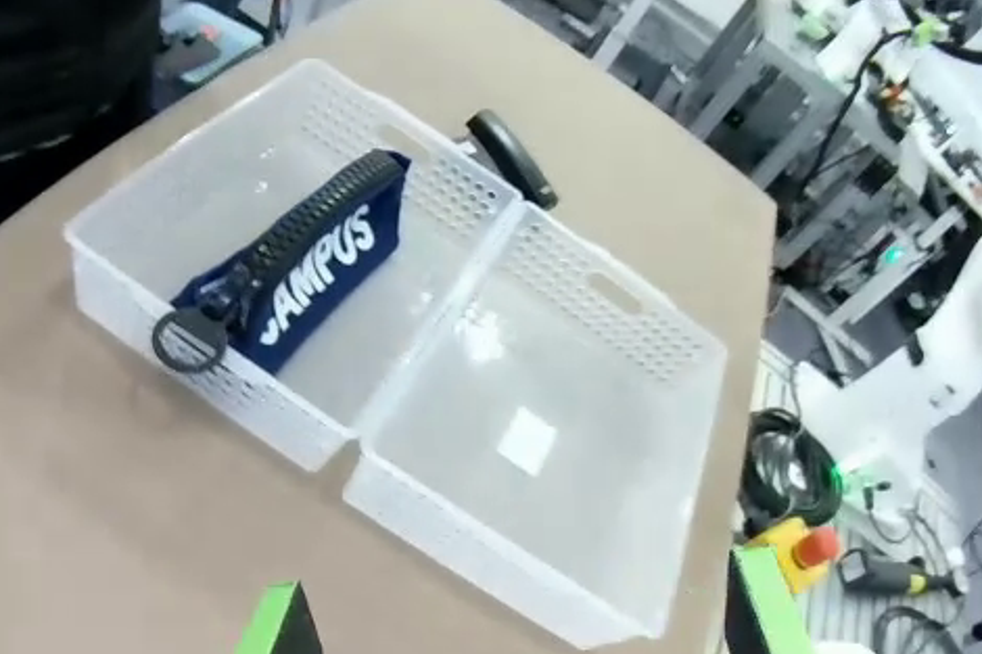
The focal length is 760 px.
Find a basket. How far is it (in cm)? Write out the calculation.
Pixel: (538, 444)
Edge pixels: (426, 345), (689, 515)
Apparent size = √((689 - 426)² + (515 - 345)²) = 313 px
Actual size ≈ 22.8 cm
Depth = focal length × actual size / apparent size = 760 × 22.8 / 313 = 55.4 cm
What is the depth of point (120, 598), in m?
0.38
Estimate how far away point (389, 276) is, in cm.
59.0
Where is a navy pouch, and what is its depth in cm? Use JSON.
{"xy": [260, 306], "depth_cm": 43.5}
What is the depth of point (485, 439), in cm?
54.2
